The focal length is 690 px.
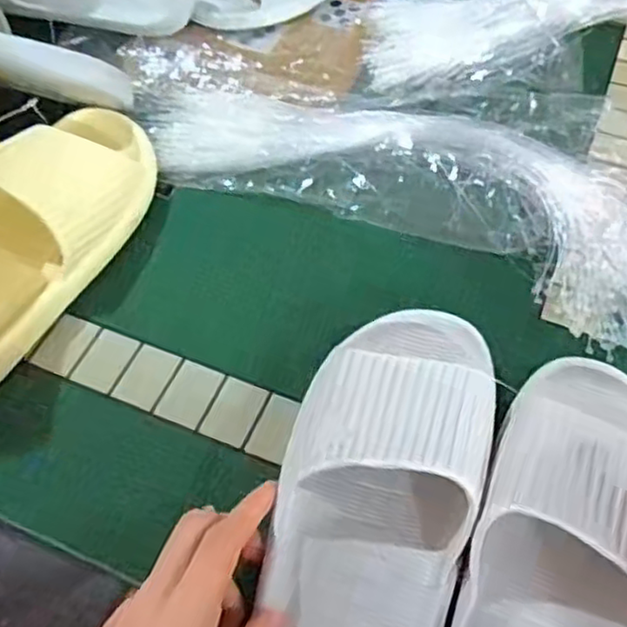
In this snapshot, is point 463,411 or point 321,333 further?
point 321,333

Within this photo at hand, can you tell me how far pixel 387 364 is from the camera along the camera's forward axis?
38.8cm

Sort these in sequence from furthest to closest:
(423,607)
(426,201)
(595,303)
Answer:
(426,201) > (595,303) > (423,607)

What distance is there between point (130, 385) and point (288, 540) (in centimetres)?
14.9

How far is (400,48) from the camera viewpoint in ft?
1.854

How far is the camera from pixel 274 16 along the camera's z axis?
24.23 inches

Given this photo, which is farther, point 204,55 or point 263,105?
point 204,55

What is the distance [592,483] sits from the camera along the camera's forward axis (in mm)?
331

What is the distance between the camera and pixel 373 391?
37.4 centimetres

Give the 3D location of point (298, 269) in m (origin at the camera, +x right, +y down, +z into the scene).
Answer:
(-0.009, -0.032, 0.483)

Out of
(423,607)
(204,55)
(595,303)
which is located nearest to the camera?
(423,607)

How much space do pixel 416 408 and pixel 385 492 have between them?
0.167ft

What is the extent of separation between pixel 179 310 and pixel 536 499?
0.845 feet

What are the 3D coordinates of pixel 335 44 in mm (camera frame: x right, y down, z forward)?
(20, -238, 590)

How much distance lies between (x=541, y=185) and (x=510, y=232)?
1.61 inches

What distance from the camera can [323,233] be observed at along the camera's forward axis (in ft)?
1.616

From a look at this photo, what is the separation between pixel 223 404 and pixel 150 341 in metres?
0.068

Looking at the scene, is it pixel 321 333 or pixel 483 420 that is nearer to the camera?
pixel 483 420

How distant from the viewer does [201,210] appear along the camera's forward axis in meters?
0.503

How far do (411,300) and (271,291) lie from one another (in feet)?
0.316

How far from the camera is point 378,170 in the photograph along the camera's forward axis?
0.497 m

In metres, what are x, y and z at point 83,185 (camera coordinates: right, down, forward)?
(-0.148, -0.085, 0.454)

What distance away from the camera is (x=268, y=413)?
432mm
